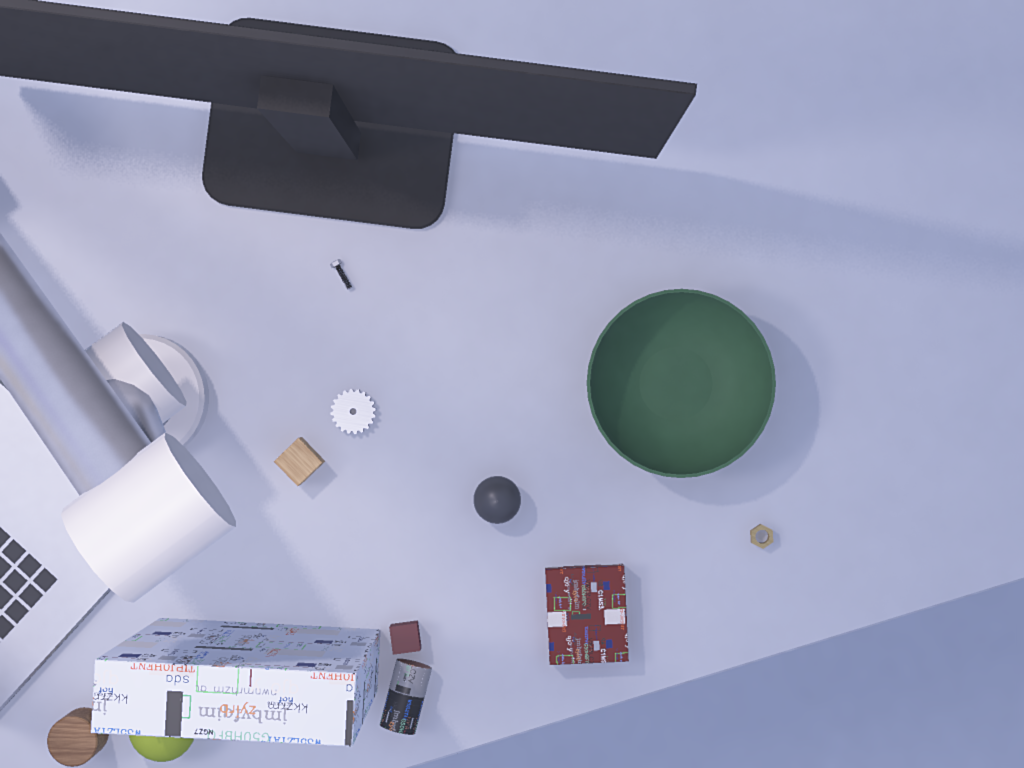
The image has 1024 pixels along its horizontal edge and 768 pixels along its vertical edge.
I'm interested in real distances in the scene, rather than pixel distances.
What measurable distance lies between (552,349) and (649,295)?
0.368 feet

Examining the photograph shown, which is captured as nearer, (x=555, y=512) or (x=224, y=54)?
(x=224, y=54)

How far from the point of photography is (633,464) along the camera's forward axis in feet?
5.50

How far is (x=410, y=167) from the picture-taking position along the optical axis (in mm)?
1728

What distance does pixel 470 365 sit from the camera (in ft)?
5.70

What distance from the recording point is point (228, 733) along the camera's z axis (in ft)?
4.80

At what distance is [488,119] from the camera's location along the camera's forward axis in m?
1.55

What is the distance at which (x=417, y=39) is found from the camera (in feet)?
5.67

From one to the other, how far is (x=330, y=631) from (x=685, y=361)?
1.307 feet

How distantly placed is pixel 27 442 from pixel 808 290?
716 millimetres

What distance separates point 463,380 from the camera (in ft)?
5.70

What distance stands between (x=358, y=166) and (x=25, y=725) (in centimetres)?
58.7

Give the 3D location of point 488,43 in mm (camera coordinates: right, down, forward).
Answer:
(-21, -308, 1738)

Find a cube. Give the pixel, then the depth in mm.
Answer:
(299, 461), 1706 mm

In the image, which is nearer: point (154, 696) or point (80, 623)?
point (154, 696)

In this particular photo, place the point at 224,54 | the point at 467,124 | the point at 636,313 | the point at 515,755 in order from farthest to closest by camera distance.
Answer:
the point at 515,755 > the point at 636,313 > the point at 467,124 > the point at 224,54

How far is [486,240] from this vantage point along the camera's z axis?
1737 millimetres

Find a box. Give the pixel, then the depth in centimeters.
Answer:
[586, 614], 171.0 centimeters

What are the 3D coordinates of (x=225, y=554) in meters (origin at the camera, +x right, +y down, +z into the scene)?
(-0.259, 0.154, 1.736)
